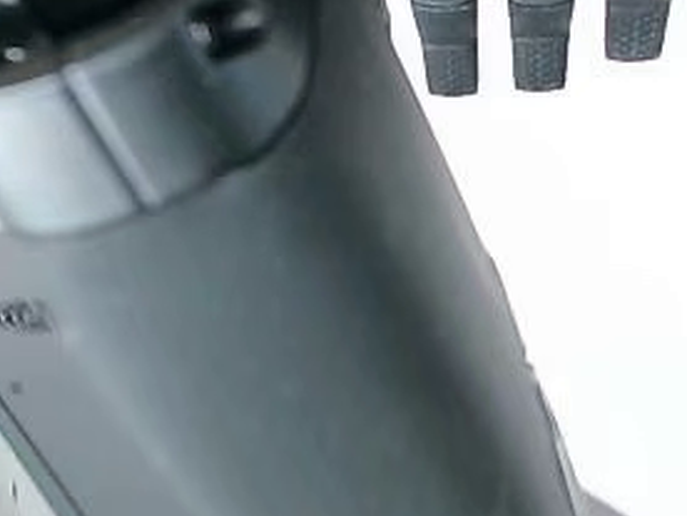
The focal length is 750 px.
[request] How far away does the point at (374, 484) sit from the point where this was shot? I need it in meters. Leave out the unit.
[reply] 0.07
[request] How far away does the point at (411, 325) sit from the point where this was shot? I need it in meters. Leave out the unit.
[reply] 0.07
[request] How far away does the point at (583, 198) sit from the point where this was shot? I need it in meters. Leave out the unit.
[reply] 0.72
[request] How far away does the point at (591, 327) sit from the point where this was shot? I need it in meters. Leave out the unit.
[reply] 0.73
[request] How far away does the point at (265, 489) sit from the point where this was shot? I need it in meters. Leave out the unit.
[reply] 0.07
[request] How far away does the point at (454, 425) sit from the point where this was shot? I need it in meters. Leave out the unit.
[reply] 0.08
[request] Estimate the true distance between the point at (265, 489) and the point at (374, 484). I need it in meters. Leave out the unit.
[reply] 0.01
[request] Please determine how far apart the point at (591, 327) and the point at (411, 325) are. I need it in meters. Leave out the unit.
[reply] 0.70
